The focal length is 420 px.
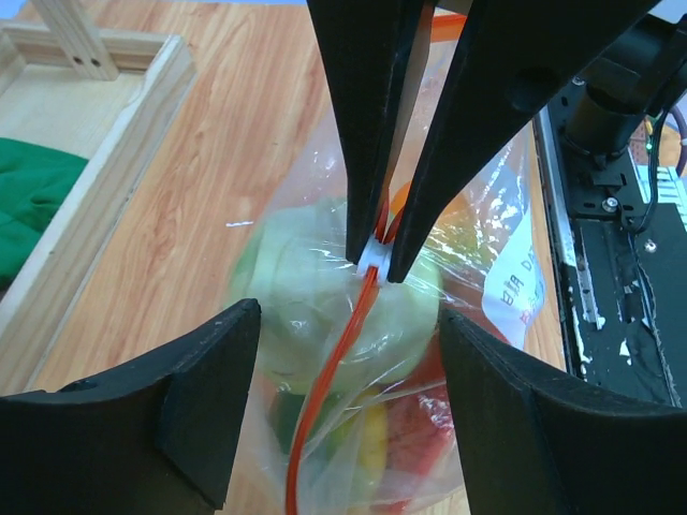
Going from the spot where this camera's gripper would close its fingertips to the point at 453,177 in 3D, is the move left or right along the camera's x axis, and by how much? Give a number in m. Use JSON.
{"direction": "right", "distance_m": 0.023}

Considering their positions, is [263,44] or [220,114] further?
[263,44]

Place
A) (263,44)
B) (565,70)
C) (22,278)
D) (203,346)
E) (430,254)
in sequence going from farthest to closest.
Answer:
(263,44)
(22,278)
(430,254)
(203,346)
(565,70)

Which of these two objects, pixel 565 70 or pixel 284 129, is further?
pixel 284 129

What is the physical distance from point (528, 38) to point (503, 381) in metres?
0.062

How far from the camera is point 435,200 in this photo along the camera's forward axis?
0.100 metres

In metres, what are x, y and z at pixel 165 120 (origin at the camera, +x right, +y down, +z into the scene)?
(-0.206, -0.157, 0.466)

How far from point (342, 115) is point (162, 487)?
8.1 cm

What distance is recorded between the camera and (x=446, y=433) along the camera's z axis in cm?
16.6

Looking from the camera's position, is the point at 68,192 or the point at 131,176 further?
the point at 131,176

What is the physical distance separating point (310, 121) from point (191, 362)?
1.386 feet

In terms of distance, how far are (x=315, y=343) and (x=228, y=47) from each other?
1.730 ft

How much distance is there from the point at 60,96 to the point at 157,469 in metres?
0.577

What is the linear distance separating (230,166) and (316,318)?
1.125 feet

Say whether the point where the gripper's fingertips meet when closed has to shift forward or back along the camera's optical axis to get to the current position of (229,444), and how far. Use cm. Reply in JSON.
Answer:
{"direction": "back", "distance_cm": 3.4}

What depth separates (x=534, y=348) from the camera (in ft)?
1.114

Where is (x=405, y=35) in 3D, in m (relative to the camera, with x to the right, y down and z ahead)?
(0.009, -0.038, 0.071)

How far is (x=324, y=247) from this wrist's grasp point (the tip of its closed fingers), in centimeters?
2.5

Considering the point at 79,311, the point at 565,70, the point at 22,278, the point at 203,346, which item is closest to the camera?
the point at 565,70

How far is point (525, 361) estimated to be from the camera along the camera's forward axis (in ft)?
0.310

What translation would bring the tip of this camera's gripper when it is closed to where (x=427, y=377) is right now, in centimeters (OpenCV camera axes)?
(2.9, 2.3, 0.1)

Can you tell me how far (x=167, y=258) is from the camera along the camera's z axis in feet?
1.277

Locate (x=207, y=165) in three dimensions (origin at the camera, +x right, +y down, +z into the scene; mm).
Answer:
(-151, -101, 444)

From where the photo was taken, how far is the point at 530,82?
6.8 cm

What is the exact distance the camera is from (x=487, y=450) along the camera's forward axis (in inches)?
3.72

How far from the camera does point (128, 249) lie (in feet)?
1.296

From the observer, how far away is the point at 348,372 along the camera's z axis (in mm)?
140
